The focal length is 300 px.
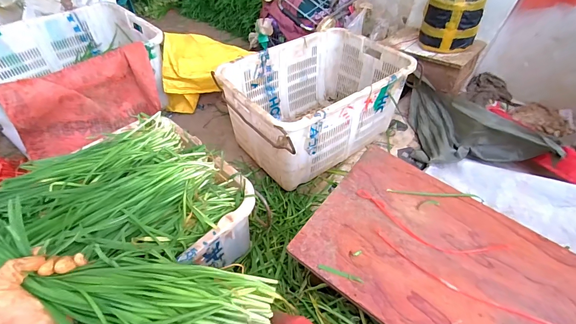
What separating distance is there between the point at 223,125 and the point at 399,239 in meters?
1.056

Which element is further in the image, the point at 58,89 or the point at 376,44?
the point at 376,44

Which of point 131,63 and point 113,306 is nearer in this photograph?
point 113,306

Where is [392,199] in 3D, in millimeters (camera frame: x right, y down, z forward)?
(245, 88, 705)

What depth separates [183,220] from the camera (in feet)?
2.041

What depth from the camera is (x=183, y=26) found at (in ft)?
7.218

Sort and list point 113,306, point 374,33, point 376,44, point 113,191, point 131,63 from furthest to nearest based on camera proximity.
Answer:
point 374,33 → point 376,44 → point 131,63 → point 113,191 → point 113,306

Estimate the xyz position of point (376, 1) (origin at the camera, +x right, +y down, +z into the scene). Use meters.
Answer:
(0.610, -1.101, 2.075)

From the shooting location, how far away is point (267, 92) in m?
1.373

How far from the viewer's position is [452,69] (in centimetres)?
141.1

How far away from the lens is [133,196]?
0.615 metres

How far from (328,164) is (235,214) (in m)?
0.648

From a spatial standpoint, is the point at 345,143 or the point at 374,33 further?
the point at 374,33

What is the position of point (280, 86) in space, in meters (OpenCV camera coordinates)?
(-0.035, -0.361, 1.435)

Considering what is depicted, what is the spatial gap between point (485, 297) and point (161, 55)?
1374 mm

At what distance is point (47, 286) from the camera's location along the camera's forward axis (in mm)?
349

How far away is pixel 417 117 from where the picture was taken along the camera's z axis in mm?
1465

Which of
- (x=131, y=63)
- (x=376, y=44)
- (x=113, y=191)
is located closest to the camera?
(x=113, y=191)

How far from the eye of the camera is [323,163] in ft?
3.954

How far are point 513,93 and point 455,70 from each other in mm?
700

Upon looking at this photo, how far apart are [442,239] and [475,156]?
0.871m

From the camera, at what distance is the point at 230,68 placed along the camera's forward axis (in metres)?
1.190

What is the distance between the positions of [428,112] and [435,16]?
42.7 centimetres
